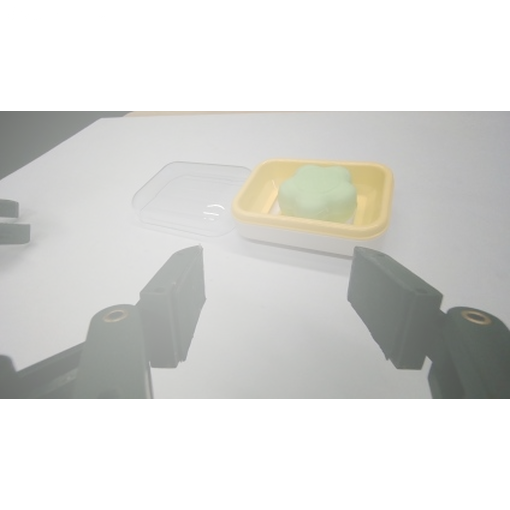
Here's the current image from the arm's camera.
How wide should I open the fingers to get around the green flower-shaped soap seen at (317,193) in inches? 2.5 inches
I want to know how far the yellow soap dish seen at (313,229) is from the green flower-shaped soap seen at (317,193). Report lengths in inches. 1.2 inches
